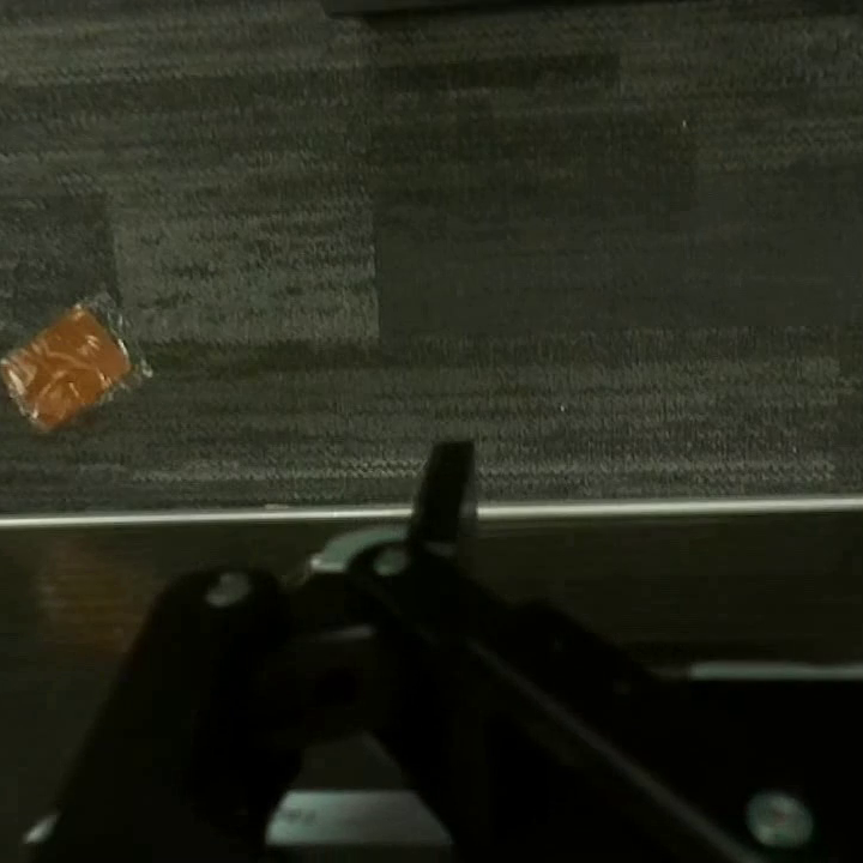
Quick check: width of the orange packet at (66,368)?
Around 11.0 centimetres across.
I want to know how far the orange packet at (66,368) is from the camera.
103.9 centimetres, roughly.
